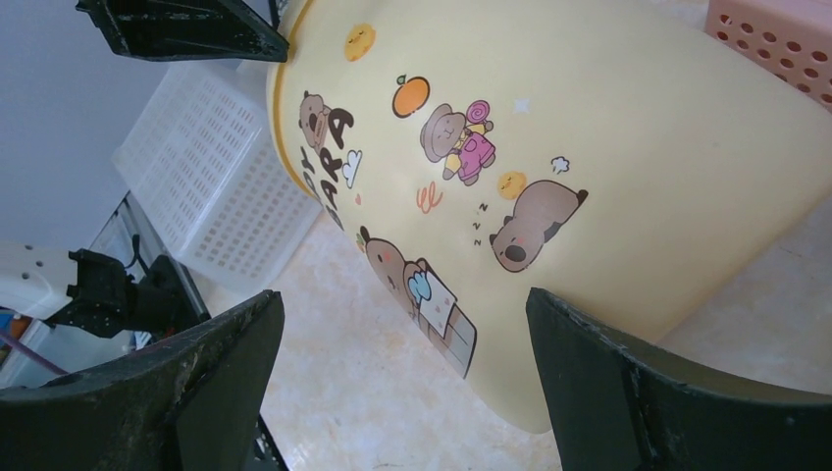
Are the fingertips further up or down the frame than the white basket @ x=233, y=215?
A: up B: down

B

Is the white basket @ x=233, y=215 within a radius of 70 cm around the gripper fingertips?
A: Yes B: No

A

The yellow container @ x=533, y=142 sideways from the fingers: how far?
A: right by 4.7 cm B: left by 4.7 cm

A

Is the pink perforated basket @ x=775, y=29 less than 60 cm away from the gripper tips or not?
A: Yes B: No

A

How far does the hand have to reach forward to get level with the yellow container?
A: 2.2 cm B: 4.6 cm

B

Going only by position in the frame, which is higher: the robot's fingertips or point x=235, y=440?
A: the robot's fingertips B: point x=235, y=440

A

